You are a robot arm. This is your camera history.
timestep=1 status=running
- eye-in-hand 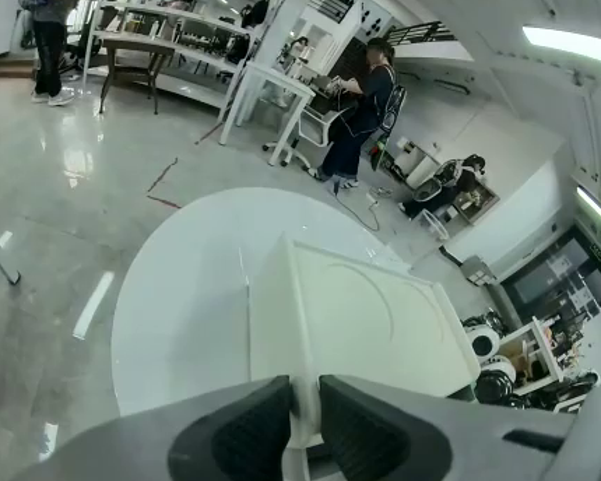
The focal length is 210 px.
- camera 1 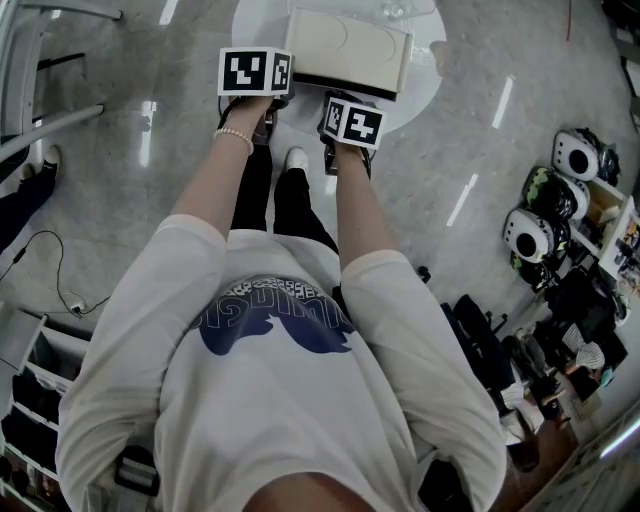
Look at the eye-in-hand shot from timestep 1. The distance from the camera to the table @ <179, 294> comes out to seventeen centimetres.
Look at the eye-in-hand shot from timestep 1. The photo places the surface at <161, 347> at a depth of thirteen centimetres.
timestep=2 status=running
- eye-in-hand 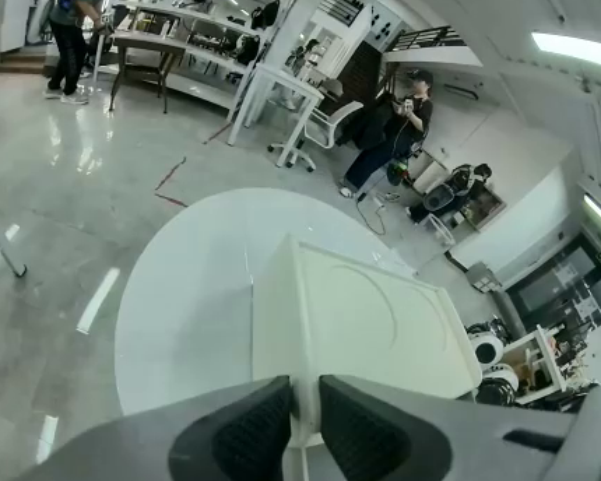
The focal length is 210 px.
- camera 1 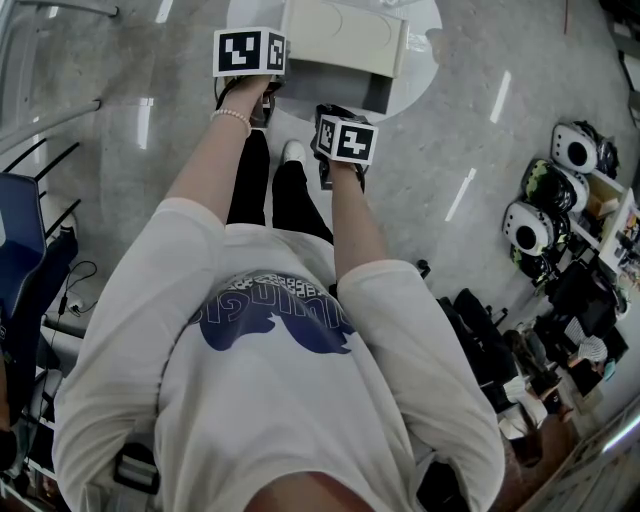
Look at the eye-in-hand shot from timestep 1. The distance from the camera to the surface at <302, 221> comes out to thirty-four centimetres.
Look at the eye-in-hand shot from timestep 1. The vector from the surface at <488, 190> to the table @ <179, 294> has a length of four hundred fifteen centimetres.
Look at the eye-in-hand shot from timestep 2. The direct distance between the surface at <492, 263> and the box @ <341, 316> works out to four hundred sixty-three centimetres.
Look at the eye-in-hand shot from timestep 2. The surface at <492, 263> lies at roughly three hundred eleven centimetres from the camera.
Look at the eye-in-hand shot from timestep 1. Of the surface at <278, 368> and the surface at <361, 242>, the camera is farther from the surface at <361, 242>.
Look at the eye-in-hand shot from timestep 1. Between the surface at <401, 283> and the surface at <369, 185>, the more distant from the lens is the surface at <369, 185>.
